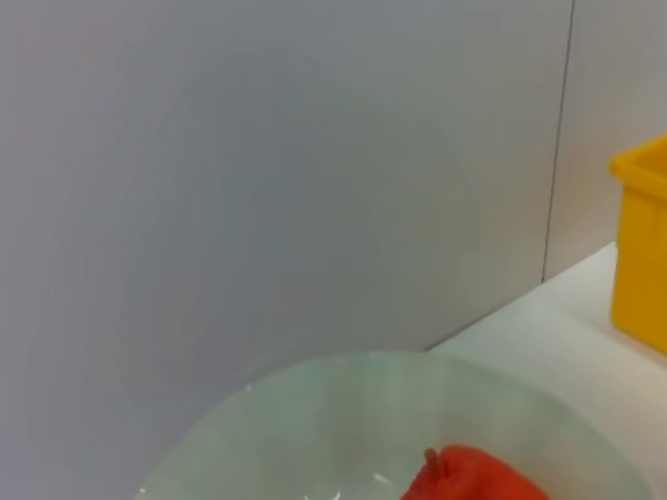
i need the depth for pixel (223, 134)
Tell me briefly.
About 37.3 centimetres.

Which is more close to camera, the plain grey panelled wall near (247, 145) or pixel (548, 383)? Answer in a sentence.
Pretty sure it's the plain grey panelled wall near (247, 145).

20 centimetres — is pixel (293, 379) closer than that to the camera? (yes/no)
no

